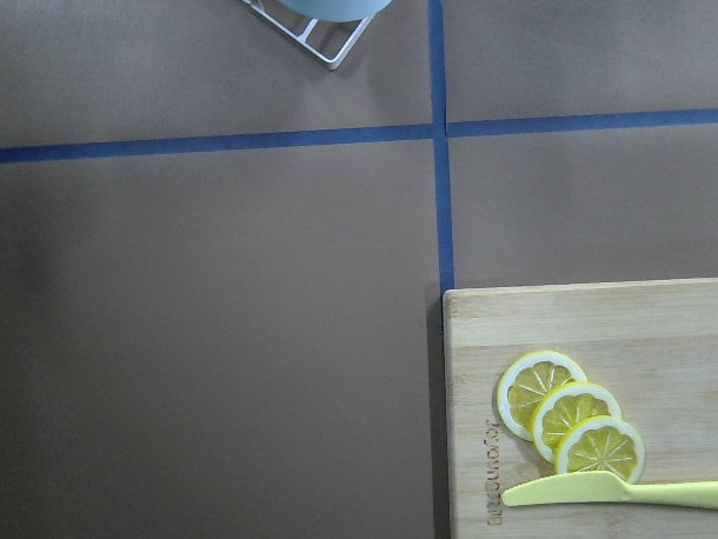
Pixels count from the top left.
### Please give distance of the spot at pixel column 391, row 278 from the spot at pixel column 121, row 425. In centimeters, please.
That's roughly 20.8 centimeters.

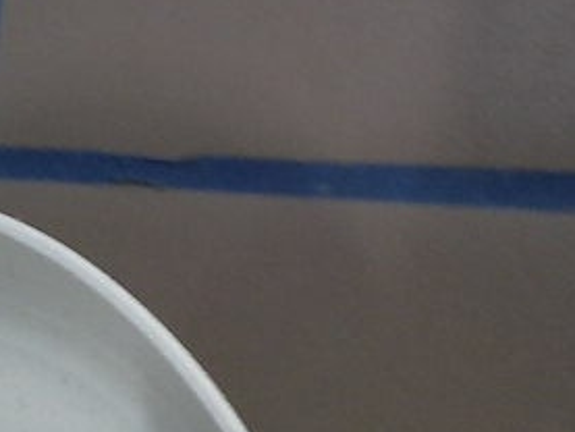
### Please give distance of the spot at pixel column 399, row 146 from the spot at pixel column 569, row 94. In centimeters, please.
That's roughly 4.3 centimeters.

